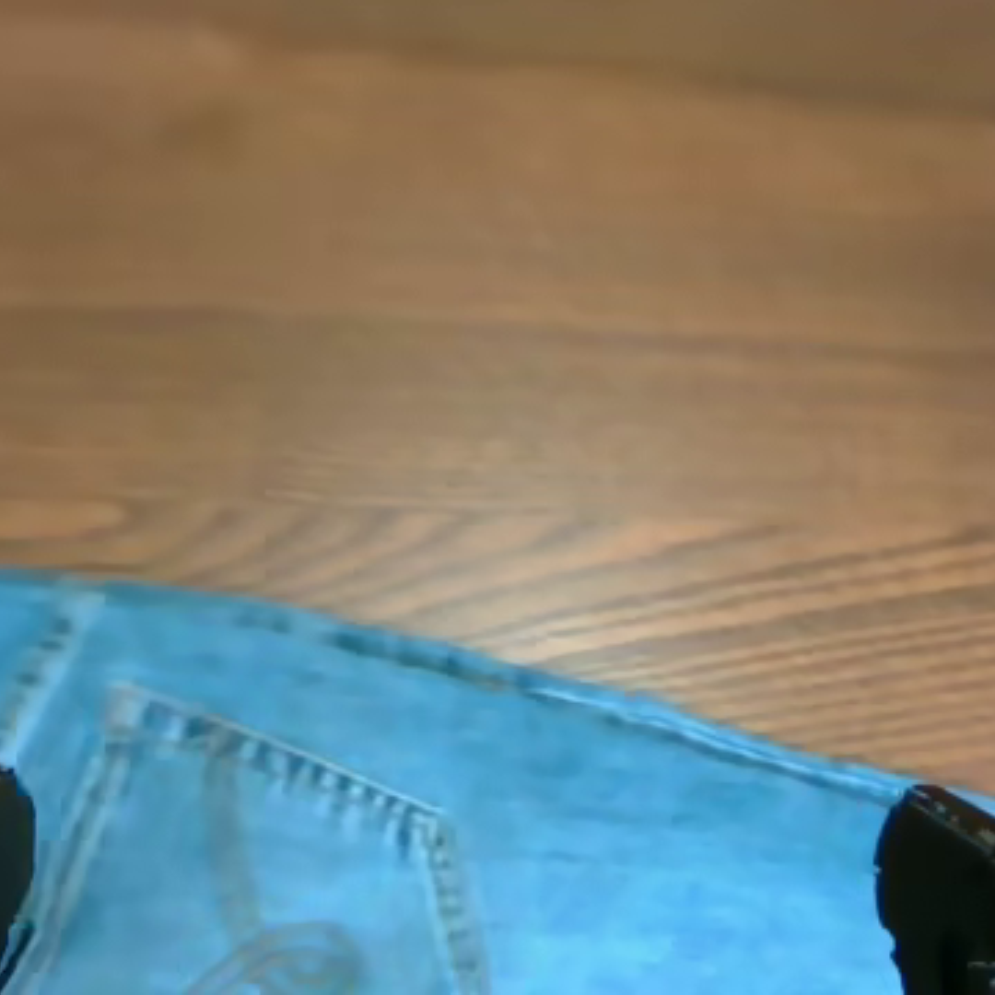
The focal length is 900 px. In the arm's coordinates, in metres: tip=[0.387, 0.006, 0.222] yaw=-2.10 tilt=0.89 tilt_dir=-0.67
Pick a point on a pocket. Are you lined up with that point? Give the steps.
Pocket: pixel (252, 874)
Spot straight below the gripper: (343, 871)
Offset right in the picture ~ -0.028 m
Offset up in the picture ~ -0.001 m
Picture right, in the arm's axes = (cos(yaw), sin(yaw)) = (cos(-2.10), sin(-2.10)) = (-0.505, -0.863)
Picture up, in the arm's axes = (-sin(yaw), cos(yaw)) = (0.863, -0.505)
Move = offset right * picture right + offset up * picture up = -0.028 * (-0.505, -0.863) + (-0.001) * (0.863, -0.505) = (0.013, 0.025) m
Goal = tip + move = (0.387, 0.006) + (0.013, 0.025) = (0.400, 0.031) m
Distance to move = sqrt(0.013**2 + 0.025**2) = 0.028 m
Lined up (within 0.02 m)? 0.028 >= 0.02, so no
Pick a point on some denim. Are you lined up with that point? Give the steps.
Denim: pixel (357, 811)
Spot straight below the gripper: (343, 871)
Offset right in the picture ~ 0.004 m
Offset up in the picture ~ 0.020 m
Picture right, in the arm's axes = (cos(yaw), sin(yaw)) = (cos(-2.10), sin(-2.10)) = (-0.505, -0.863)
Picture up, in the arm's axes = (-sin(yaw), cos(yaw)) = (0.863, -0.505)
Move = offset right * picture right + offset up * picture up = 0.004 * (-0.505, -0.863) + 0.020 * (0.863, -0.505) = (0.015, -0.014) m
Goal = tip + move = (0.387, 0.006) + (0.015, -0.014) = (0.402, -0.008) m
Distance to move = sqrt(0.015**2 + (-0.014)**2) = 0.021 m
Lined up (within 0.02 m)? 0.021 >= 0.02, so no
